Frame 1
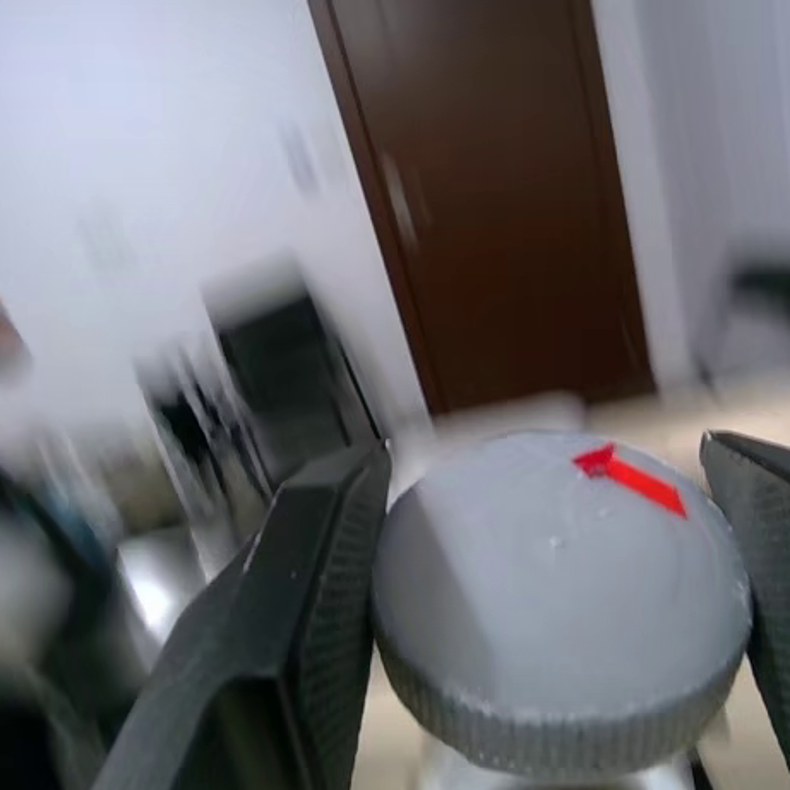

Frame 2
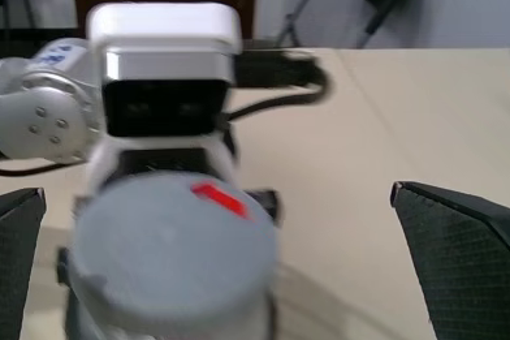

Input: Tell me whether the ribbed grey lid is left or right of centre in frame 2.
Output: Left
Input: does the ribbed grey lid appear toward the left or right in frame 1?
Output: Right
